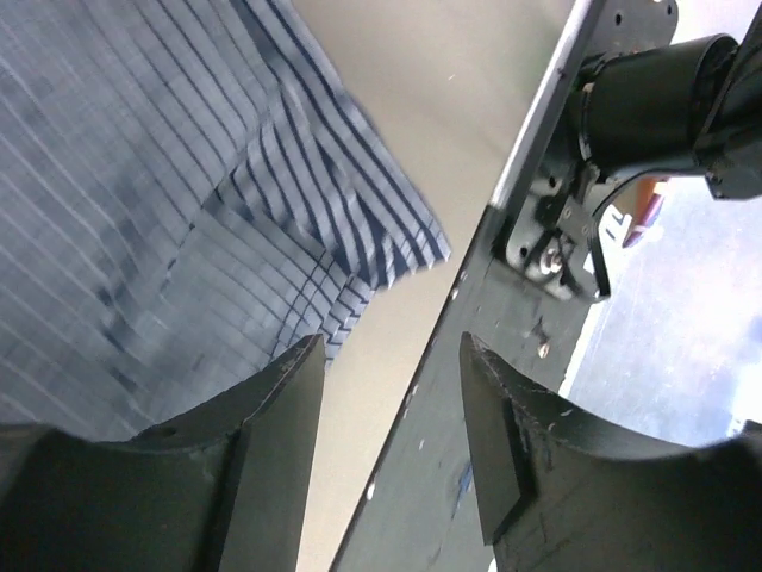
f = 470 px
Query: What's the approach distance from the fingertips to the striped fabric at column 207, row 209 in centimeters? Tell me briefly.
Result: About 3.7 cm along the axis.
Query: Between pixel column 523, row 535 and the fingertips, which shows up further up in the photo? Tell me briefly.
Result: In the photo, the fingertips appear further up.
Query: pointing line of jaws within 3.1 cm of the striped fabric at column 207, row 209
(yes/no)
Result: No
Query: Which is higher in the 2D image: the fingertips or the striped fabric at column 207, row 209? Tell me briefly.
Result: In the 2D image, the striped fabric at column 207, row 209 appears higher than the fingertips.
